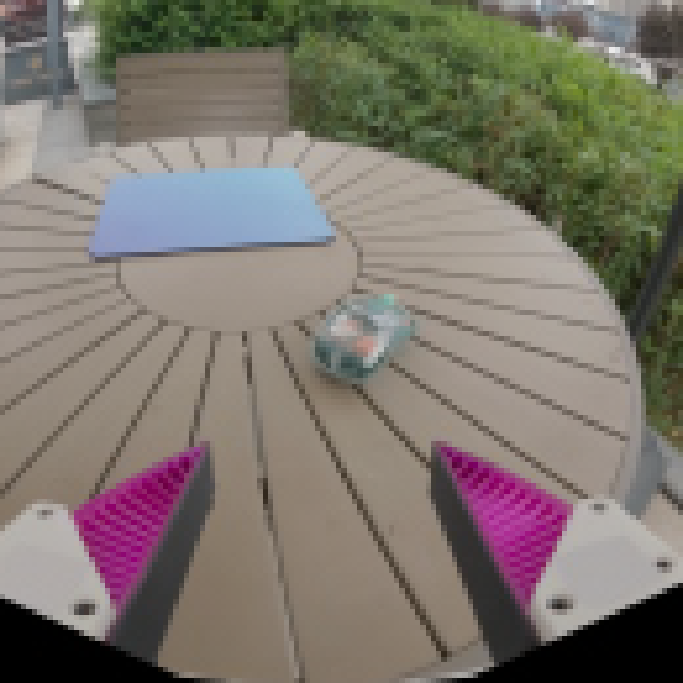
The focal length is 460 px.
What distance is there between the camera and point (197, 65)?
103.3 centimetres

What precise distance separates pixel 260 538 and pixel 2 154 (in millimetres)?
3582

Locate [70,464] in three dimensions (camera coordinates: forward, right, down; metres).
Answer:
(0.245, -0.167, 0.083)

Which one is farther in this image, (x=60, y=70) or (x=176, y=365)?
(x=60, y=70)

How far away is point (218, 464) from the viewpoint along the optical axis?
268 millimetres

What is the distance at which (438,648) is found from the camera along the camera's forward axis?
0.633 ft

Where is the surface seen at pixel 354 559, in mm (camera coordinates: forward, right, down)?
(232, 8, 121)

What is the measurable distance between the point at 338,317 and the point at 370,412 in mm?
77

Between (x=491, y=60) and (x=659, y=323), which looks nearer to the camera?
(x=659, y=323)

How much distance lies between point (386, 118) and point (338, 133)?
328 millimetres

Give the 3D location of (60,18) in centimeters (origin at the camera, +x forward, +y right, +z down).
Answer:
(307.4, -284.9, -312.7)

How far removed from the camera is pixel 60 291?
0.366 metres

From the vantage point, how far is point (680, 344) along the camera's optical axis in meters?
1.173

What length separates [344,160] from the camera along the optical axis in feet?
2.227

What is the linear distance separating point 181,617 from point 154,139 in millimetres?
1163

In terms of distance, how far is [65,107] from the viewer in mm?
3419

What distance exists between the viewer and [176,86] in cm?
103.1

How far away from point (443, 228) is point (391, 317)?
0.238 meters

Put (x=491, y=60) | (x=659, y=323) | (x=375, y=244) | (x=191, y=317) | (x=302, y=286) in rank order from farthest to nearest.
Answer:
(x=491, y=60) > (x=659, y=323) > (x=375, y=244) > (x=302, y=286) > (x=191, y=317)

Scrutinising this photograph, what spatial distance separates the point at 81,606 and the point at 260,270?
38.3 centimetres

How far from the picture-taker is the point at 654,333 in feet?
4.083

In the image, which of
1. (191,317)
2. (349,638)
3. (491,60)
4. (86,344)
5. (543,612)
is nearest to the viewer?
(543,612)

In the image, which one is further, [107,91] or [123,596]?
[107,91]
